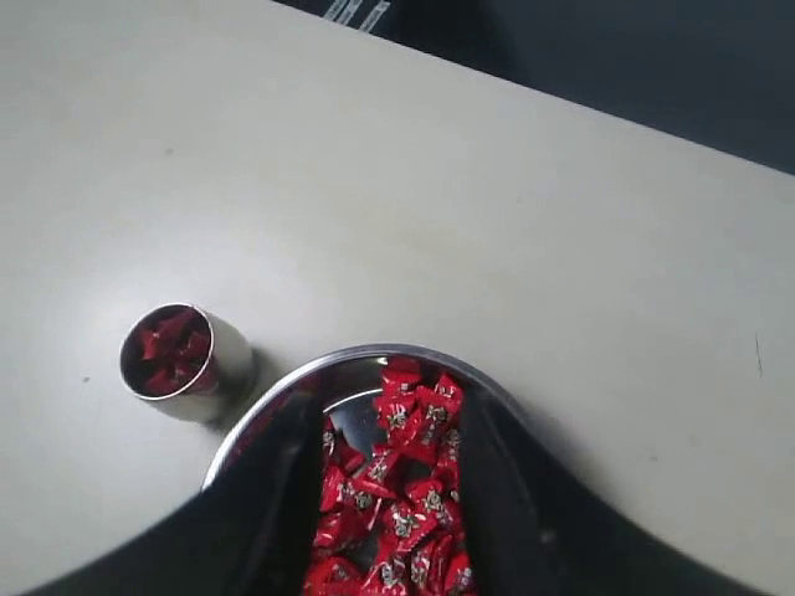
> gripper has to go left to reach the steel bowl seen at column 362, row 355?
yes
> By how much should the gripper move forward to bring its tips level with the steel bowl seen at column 362, row 355? Tell me briefly.
267 mm ahead.
